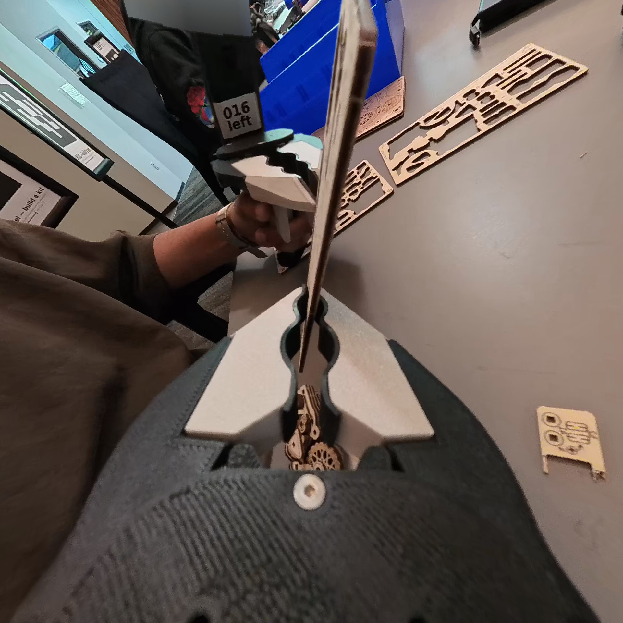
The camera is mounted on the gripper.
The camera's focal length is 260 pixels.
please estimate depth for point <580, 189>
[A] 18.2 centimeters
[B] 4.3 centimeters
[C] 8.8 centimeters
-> A
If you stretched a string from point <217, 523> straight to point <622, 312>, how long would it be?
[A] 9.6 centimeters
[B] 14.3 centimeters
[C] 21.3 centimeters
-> C
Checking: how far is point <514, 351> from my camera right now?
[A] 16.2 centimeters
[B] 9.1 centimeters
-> A
